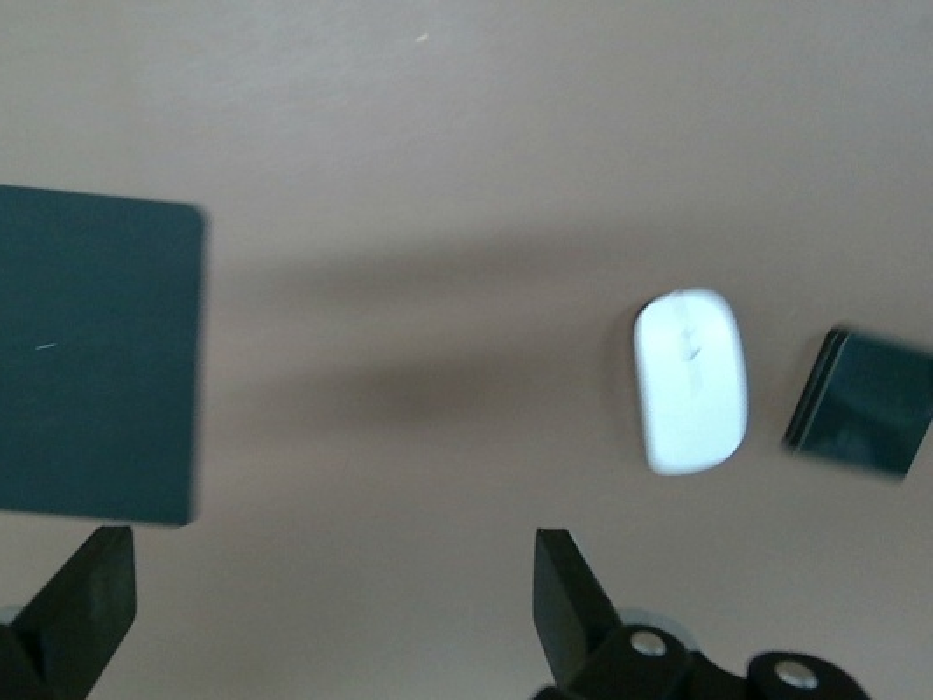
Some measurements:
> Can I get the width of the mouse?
6.5 centimeters
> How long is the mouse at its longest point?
11.4 centimeters
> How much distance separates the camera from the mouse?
39.6 centimeters
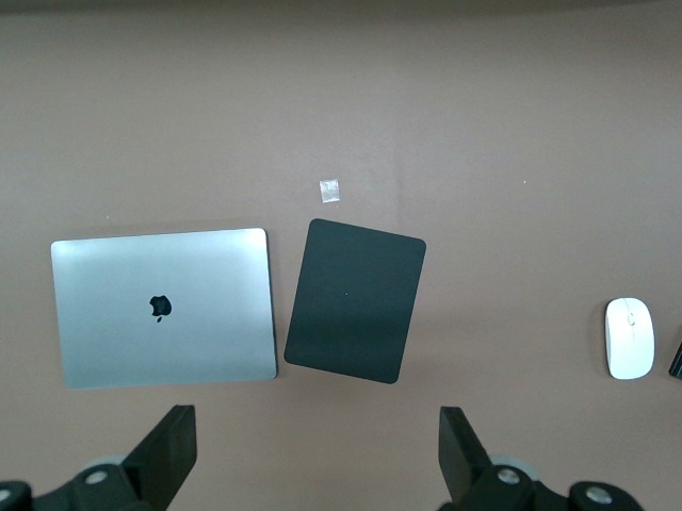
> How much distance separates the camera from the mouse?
54.5 centimeters
